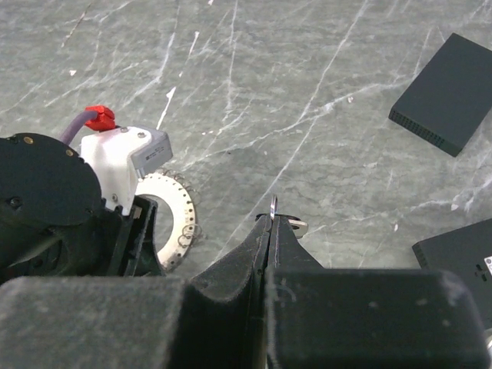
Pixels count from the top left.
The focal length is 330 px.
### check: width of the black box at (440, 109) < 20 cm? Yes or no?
Yes

